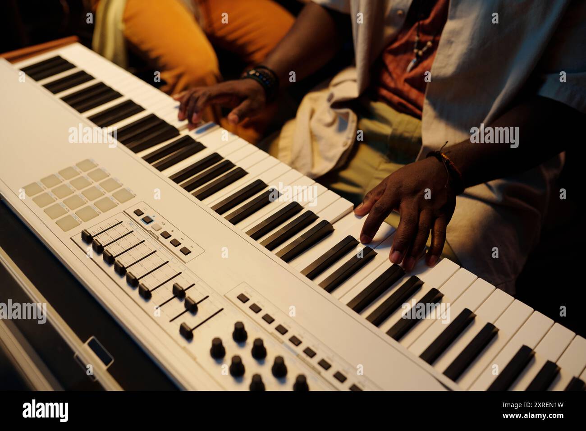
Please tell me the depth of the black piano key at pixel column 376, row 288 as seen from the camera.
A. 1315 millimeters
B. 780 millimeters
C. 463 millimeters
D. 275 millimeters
B.
